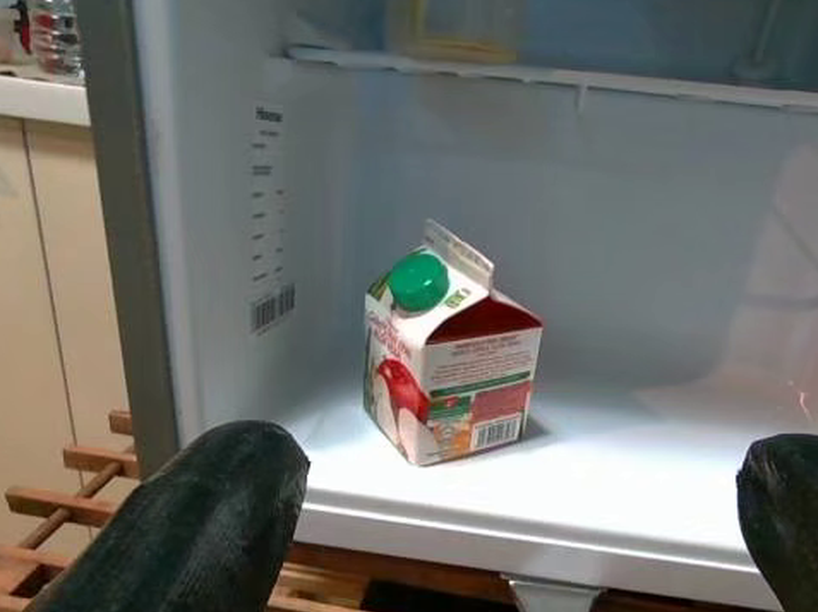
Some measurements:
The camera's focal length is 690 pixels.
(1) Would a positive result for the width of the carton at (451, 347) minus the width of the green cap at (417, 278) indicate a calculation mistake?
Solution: No.
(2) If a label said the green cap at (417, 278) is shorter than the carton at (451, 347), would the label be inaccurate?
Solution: No.
